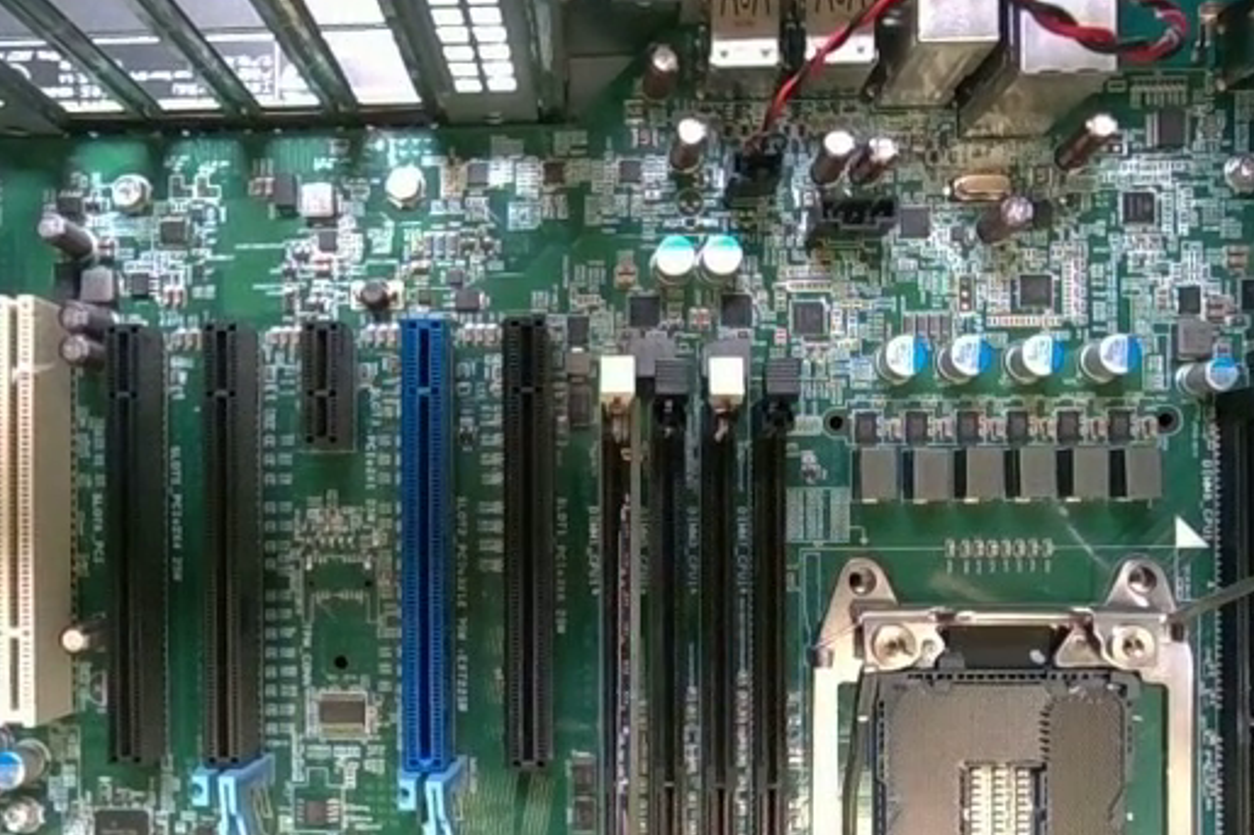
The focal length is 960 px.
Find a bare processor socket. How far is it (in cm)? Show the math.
Position in the image: (999, 799)
Edges: (814, 794), (1194, 794)
Size in the image = 1194 - 814 = 380 px
Real size ~ 7.7 cm
Distance = focal length * real size / size in the image = 960 * 7.7 / 380 = 19.5 cm
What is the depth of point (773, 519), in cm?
19.5
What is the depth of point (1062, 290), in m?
0.195
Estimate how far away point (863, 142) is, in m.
0.194
